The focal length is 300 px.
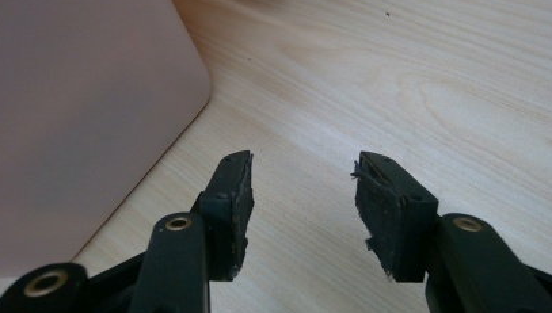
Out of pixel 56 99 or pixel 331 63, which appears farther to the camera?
pixel 331 63

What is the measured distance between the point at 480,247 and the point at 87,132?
0.143m

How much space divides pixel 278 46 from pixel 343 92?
55 millimetres

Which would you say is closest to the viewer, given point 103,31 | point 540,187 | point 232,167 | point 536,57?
point 232,167

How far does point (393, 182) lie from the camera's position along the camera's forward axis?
0.260 feet

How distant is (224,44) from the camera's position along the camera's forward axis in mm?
202

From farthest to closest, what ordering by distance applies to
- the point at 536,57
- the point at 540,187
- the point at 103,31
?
the point at 536,57, the point at 540,187, the point at 103,31

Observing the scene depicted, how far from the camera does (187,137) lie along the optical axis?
0.179m

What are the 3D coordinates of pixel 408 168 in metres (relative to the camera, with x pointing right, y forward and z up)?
(0.070, 0.154, -0.006)

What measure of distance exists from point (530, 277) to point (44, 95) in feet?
0.481

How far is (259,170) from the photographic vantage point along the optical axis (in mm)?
165

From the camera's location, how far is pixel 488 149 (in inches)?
5.96

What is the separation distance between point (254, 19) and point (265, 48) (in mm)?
27

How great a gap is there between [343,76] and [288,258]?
0.111m

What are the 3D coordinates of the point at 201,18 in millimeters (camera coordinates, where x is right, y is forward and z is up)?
(-54, 214, 101)

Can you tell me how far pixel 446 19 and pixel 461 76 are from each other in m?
0.043

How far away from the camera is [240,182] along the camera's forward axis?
0.082m

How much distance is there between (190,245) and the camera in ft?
0.203

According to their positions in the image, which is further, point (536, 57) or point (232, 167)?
point (536, 57)

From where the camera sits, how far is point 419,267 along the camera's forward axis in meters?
0.075

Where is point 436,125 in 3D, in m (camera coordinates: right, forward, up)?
(0.088, 0.160, 0.017)

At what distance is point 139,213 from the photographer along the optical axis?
6.50 inches

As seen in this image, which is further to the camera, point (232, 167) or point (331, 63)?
point (331, 63)
